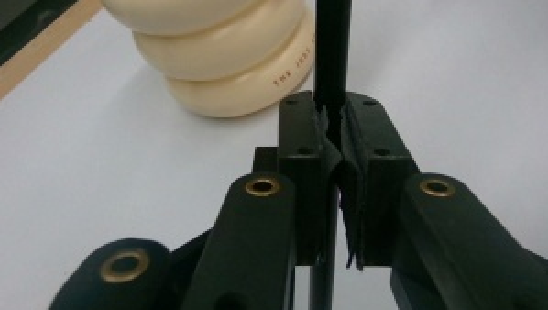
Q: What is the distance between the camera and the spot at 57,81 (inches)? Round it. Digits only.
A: 14
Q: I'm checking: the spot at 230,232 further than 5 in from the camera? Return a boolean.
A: false
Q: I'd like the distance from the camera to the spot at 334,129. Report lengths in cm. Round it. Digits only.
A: 10
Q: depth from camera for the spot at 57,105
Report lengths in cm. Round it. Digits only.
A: 32
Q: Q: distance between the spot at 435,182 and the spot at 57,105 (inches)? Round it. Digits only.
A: 13
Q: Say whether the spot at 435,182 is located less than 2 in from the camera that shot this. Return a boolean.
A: false
